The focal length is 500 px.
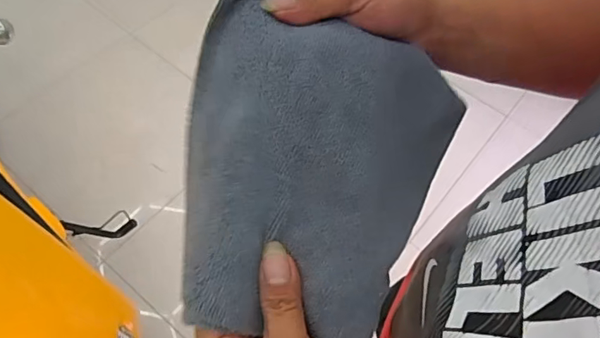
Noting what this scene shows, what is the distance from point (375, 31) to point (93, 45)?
159.8 cm

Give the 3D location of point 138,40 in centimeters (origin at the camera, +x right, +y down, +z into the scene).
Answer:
(-57.3, -45.6, 175.1)

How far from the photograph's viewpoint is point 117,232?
1.254m

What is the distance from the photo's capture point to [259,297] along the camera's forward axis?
26.6 cm

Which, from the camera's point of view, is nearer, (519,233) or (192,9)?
(519,233)

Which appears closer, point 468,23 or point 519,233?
point 519,233

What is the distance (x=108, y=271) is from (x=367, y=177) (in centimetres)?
117.6

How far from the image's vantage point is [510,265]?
255 millimetres

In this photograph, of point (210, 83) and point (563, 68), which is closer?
point (210, 83)

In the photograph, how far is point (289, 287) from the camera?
0.263m

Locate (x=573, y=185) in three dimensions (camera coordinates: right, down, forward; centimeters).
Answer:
(12.7, 0.7, 23.1)

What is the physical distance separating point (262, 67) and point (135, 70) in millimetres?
1522

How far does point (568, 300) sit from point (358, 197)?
0.110 m

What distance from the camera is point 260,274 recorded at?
0.874 ft

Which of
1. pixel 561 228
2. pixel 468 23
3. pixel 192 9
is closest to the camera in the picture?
pixel 561 228

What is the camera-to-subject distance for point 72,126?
1.565m

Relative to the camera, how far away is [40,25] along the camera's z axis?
1.629m

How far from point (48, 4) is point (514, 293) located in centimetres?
182.9

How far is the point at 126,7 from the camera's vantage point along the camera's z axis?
1.796 metres

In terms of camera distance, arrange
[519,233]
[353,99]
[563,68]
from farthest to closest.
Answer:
[563,68], [353,99], [519,233]

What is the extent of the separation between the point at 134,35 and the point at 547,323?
1.770 m

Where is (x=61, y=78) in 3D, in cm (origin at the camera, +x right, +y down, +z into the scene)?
(-75.8, -28.6, 156.8)

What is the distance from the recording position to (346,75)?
287 millimetres
